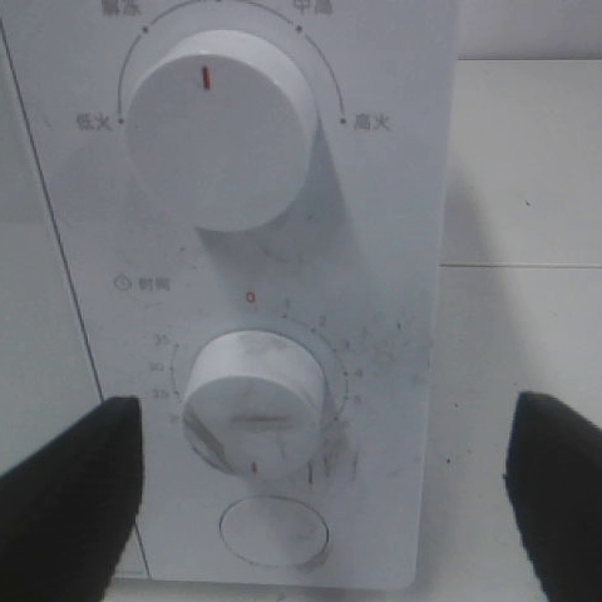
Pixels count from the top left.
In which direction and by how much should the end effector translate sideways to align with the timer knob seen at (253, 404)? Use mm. I'd say 17 millimeters left.
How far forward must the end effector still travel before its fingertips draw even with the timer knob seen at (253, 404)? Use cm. 3.2 centimeters or so.
